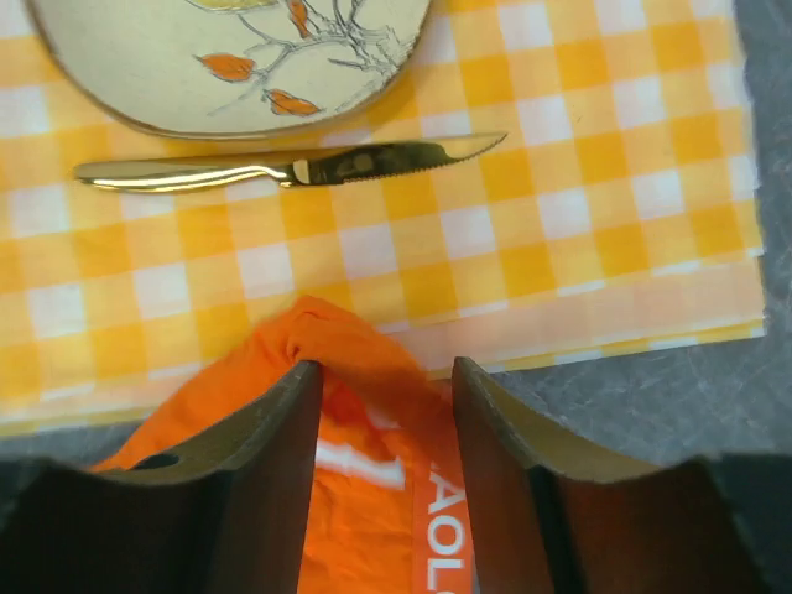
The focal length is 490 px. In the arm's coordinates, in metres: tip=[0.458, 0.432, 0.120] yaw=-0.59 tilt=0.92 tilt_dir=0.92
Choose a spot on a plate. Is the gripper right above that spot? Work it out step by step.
Plate: pixel (186, 68)
Going straight down, the gripper lands at: (374, 349)
Error right in the picture ~ -0.093 m
Error up in the picture ~ 0.139 m
Picture right, in the arm's axes = (cos(yaw), sin(yaw)) = (cos(-0.59), sin(-0.59)) = (0.831, -0.556)
Picture up, in the arm's axes = (-sin(yaw), cos(yaw)) = (0.556, 0.831)
Move = error right * picture right + error up * picture up = -0.093 * (0.831, -0.556) + 0.139 * (0.556, 0.831) = (0.000, 0.167) m
New position = tip + move = (0.458, 0.432) + (0.000, 0.167) = (0.458, 0.599) m
Length of the move = sqrt(0.000**2 + 0.167**2) = 0.167 m
Lined up (within 0.02 m)? 0.167 >= 0.02, so no
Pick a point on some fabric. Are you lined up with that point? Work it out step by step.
Fabric: pixel (364, 532)
Going straight down, the gripper lands at: (374, 349)
Error right in the picture ~ -0.006 m
Error up in the picture ~ -0.090 m
Picture right, in the arm's axes = (cos(yaw), sin(yaw)) = (cos(-0.59), sin(-0.59)) = (0.831, -0.556)
Picture up, in the arm's axes = (-sin(yaw), cos(yaw)) = (0.556, 0.831)
Move = error right * picture right + error up * picture up = -0.006 * (0.831, -0.556) + (-0.090) * (0.556, 0.831) = (-0.055, -0.071) m
New position = tip + move = (0.458, 0.432) + (-0.055, -0.071) = (0.403, 0.361) m
Length of the move = sqrt((-0.055)**2 + (-0.071)**2) = 0.090 m
Lined up (within 0.02 m)? 0.090 >= 0.02, so no
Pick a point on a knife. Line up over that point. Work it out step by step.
Knife: pixel (337, 166)
Going straight down, the gripper lands at: (374, 349)
Error right in the picture ~ -0.019 m
Error up in the picture ~ 0.093 m
Picture right, in the arm's axes = (cos(yaw), sin(yaw)) = (cos(-0.59), sin(-0.59)) = (0.831, -0.556)
Picture up, in the arm's axes = (-sin(yaw), cos(yaw)) = (0.556, 0.831)
Move = error right * picture right + error up * picture up = -0.019 * (0.831, -0.556) + 0.093 * (0.556, 0.831) = (0.036, 0.088) m
New position = tip + move = (0.458, 0.432) + (0.036, 0.088) = (0.494, 0.520) m
Length of the move = sqrt(0.036**2 + 0.088**2) = 0.095 m
Lined up to begin with (within 0.02 m)? 0.095 >= 0.02, so no
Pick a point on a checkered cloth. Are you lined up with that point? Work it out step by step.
Checkered cloth: pixel (620, 180)
Going straight down, the gripper lands at: (374, 349)
Error right in the picture ~ 0.130 m
Error up in the picture ~ 0.088 m
Picture right, in the arm's axes = (cos(yaw), sin(yaw)) = (cos(-0.59), sin(-0.59)) = (0.831, -0.556)
Picture up, in the arm's axes = (-sin(yaw), cos(yaw)) = (0.556, 0.831)
Move = error right * picture right + error up * picture up = 0.130 * (0.831, -0.556) + 0.088 * (0.556, 0.831) = (0.157, 0.001) m
New position = tip + move = (0.458, 0.432) + (0.157, 0.001) = (0.615, 0.433) m
Length of the move = sqrt(0.157**2 + 0.001**2) = 0.157 m
Lined up (within 0.02 m)? 0.157 >= 0.02, so no
